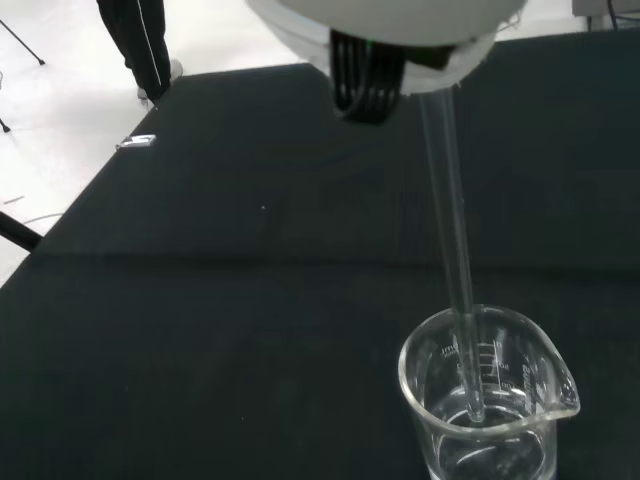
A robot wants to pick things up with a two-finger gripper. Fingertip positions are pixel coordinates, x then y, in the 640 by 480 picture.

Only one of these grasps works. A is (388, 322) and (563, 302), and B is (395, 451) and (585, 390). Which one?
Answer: B

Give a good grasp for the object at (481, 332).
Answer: [[387, 405], [590, 394]]

